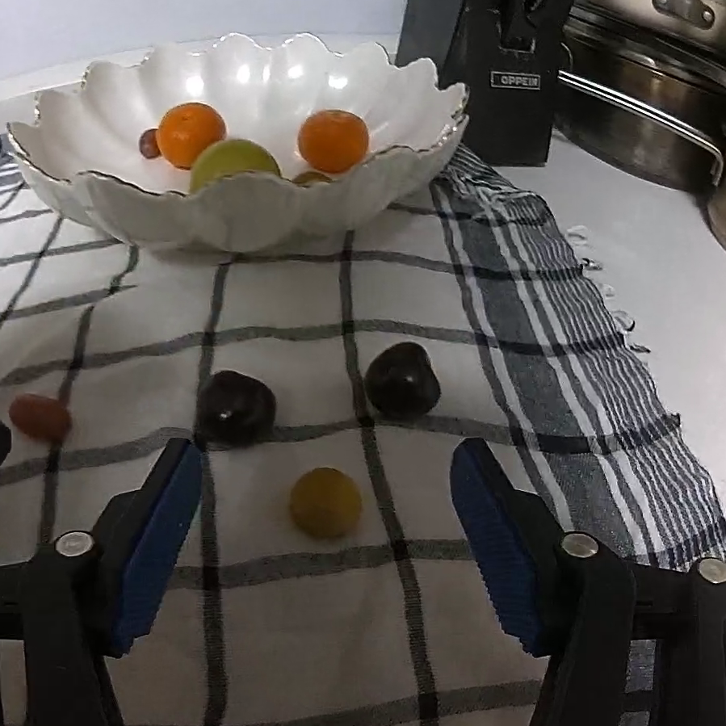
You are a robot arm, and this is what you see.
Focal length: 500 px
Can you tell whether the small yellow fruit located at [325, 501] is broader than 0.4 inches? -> yep
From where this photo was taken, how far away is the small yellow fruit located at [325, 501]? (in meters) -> approx. 0.142 meters
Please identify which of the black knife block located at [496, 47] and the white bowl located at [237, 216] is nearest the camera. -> the white bowl
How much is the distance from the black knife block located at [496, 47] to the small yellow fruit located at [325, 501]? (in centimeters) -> approx. 31.0 centimeters
